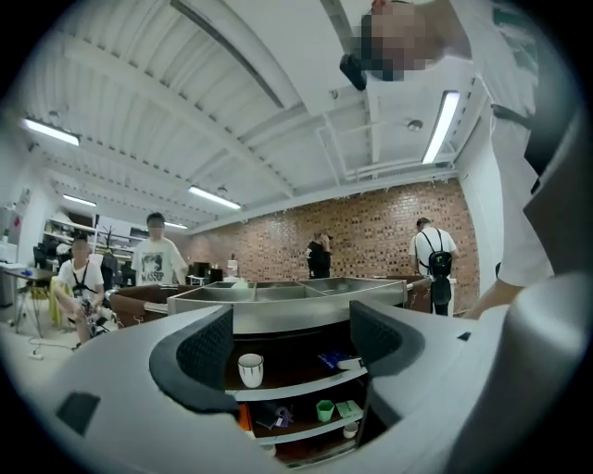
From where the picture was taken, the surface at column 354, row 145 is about 1.9 meters away.
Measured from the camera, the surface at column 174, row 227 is 4.0 meters away.
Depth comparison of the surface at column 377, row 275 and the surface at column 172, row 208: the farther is the surface at column 172, row 208.
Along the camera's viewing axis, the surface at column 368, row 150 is 2.0 meters out.
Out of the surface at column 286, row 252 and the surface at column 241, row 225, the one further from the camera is the surface at column 241, row 225.
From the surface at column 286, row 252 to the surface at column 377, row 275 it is 1.9 meters.
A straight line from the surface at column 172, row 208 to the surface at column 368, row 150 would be 5.2 meters long.
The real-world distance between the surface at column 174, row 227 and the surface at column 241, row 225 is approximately 2.6 meters.
